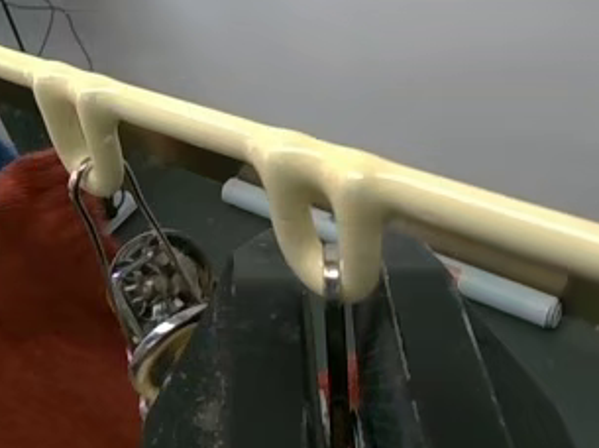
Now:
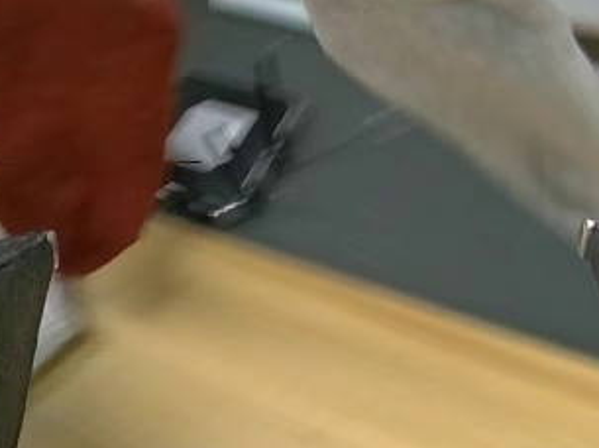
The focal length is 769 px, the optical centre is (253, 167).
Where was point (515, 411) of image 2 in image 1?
out of view
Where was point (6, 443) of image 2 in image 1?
on the gripper
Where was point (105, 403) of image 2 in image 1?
out of view
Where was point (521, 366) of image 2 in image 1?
out of view
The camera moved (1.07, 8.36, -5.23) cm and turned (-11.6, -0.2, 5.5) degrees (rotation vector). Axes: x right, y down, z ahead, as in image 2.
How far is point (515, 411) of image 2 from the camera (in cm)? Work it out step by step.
Same point in image 1: out of view, so can't triangulate
Estimated depth ≈ 29.6 cm
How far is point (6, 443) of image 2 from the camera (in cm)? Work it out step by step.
Same point in image 1: it moves with the camera, so can't triangulate
Estimated depth ≈ 8.5 cm
